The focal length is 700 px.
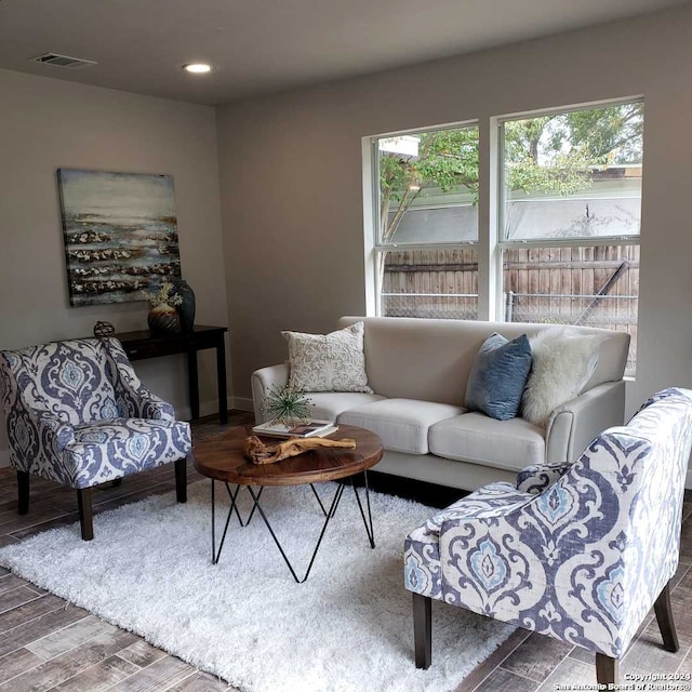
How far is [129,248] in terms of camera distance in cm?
503

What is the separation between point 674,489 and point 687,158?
2250mm

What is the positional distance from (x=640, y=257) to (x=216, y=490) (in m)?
2.65

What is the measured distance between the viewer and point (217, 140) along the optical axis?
18.5ft

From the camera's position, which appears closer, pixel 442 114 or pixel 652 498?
pixel 652 498

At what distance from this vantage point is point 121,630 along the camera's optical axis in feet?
8.02

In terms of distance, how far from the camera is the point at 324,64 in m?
4.41

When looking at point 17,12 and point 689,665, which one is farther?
point 17,12

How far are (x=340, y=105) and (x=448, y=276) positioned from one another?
1.43m

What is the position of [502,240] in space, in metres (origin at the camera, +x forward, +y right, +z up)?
(4.41, 0.99, 0.67)

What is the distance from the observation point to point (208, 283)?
5660mm

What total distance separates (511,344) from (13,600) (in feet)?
8.09

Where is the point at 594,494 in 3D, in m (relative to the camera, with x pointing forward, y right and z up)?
(1.72, 0.61, -0.37)

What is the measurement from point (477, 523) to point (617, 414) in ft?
5.99

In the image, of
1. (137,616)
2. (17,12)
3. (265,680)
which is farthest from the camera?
(17,12)

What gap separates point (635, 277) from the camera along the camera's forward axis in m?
3.94

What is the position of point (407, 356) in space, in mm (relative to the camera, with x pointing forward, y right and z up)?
(4105, 360, -61)

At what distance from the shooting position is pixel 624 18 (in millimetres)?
3650

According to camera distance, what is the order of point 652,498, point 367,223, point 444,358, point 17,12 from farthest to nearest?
point 367,223
point 444,358
point 17,12
point 652,498

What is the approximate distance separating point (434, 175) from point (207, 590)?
3.10 m

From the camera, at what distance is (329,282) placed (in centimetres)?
514

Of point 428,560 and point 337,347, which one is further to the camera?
point 337,347

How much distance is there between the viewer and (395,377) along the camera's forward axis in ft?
13.5
